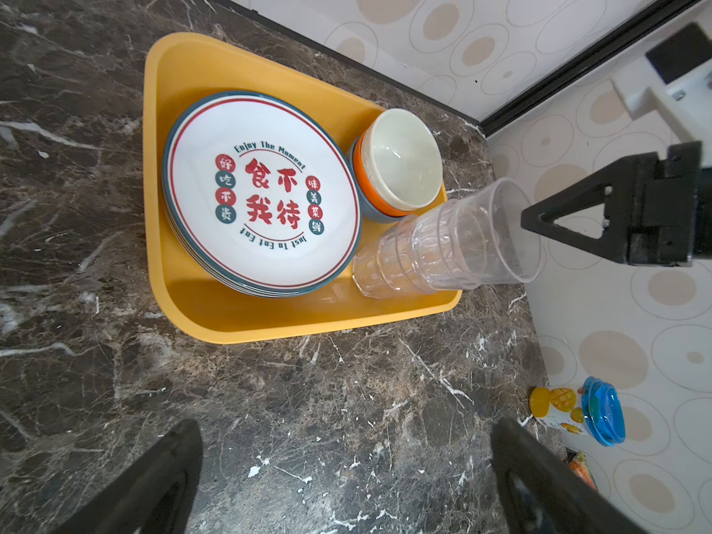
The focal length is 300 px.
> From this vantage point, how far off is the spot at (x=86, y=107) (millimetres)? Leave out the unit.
252
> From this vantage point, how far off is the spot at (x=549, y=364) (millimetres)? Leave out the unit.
687
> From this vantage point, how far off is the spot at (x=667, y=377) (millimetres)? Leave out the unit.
549
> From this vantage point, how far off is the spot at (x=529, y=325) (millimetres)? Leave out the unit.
635
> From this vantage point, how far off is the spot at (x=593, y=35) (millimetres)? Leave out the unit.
585
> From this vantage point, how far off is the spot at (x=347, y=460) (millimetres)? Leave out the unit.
322
